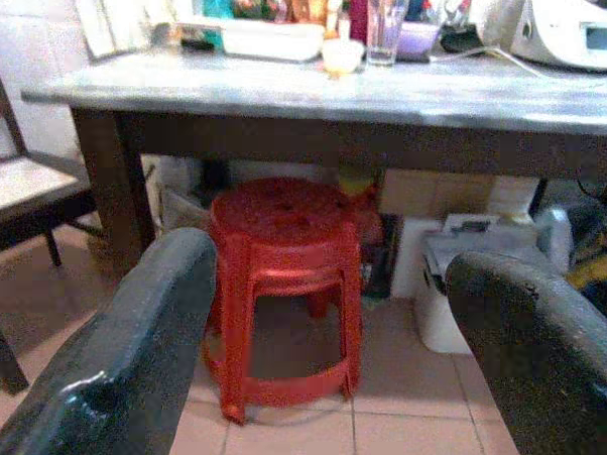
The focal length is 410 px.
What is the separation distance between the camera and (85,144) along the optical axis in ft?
1.968

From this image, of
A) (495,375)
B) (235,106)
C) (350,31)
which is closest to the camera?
(495,375)

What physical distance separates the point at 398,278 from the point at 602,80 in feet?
2.231

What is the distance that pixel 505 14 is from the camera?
1004mm

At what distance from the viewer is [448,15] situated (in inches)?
39.88

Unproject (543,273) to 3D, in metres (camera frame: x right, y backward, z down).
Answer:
(0.047, -0.078, 0.009)

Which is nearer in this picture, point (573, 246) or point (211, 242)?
point (211, 242)

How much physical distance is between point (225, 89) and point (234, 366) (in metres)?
0.527

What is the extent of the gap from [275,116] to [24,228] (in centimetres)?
63.2

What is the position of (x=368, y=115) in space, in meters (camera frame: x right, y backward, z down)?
(0.083, -0.521, -0.142)

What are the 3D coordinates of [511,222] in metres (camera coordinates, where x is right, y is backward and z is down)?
(0.578, -1.128, -0.014)

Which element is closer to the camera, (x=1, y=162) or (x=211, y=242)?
(x=211, y=242)

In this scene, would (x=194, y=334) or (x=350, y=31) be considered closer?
(x=194, y=334)

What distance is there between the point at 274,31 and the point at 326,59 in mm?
138

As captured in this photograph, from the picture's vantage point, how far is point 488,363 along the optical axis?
8.6cm

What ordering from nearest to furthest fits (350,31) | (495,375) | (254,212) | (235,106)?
(495,375)
(235,106)
(254,212)
(350,31)

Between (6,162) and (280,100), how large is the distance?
85.9cm

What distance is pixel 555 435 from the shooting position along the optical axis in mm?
66

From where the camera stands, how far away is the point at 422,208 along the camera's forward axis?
3.622 ft

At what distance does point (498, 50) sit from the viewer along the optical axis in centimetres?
98.8

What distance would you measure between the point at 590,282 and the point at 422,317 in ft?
1.420

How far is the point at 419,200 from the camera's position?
1090mm

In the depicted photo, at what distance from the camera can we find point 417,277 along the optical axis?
119.2cm
